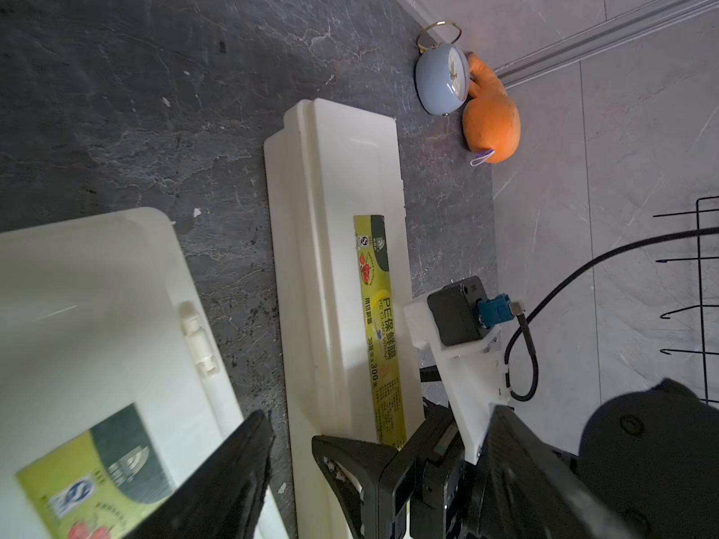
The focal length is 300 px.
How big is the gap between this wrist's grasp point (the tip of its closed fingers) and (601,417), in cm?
7.7

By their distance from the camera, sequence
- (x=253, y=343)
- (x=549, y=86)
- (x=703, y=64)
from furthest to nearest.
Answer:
(x=549, y=86)
(x=703, y=64)
(x=253, y=343)

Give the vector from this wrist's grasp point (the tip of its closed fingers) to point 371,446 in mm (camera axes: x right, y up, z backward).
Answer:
(1, -48, -80)

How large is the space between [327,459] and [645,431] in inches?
6.73

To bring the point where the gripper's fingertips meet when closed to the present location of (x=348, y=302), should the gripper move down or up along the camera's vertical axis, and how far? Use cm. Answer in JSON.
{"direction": "up", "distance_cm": 2.6}

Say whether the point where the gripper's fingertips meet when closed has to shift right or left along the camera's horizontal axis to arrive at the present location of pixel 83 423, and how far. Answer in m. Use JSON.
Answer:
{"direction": "left", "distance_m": 0.098}

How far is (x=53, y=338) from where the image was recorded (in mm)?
103

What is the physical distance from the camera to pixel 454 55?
0.41m

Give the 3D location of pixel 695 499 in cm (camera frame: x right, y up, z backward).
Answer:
(9.3, -5.9, -7.9)

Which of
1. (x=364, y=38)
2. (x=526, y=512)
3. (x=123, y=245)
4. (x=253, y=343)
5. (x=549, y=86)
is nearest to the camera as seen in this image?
(x=526, y=512)

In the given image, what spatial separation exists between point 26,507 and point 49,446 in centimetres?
1.5

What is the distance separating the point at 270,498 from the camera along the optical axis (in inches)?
6.61

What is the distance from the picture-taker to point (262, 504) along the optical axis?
0.10 meters

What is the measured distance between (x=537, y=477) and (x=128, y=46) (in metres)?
0.28

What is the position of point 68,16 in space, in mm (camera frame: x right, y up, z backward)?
(-159, 131, -172)

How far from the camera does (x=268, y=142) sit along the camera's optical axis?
0.24m

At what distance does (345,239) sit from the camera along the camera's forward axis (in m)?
0.21

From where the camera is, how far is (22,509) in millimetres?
99

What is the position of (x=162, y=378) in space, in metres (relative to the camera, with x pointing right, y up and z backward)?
(-0.076, -0.039, -0.125)

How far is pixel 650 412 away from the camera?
95mm

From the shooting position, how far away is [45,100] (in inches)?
6.53

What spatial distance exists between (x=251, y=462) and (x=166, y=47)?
0.24 m

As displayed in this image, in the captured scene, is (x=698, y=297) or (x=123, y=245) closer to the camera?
(x=123, y=245)

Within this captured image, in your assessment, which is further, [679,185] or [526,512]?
[679,185]

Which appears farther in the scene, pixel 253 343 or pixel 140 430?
pixel 253 343

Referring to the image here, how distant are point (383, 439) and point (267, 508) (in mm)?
86

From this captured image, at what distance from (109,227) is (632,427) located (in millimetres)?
190
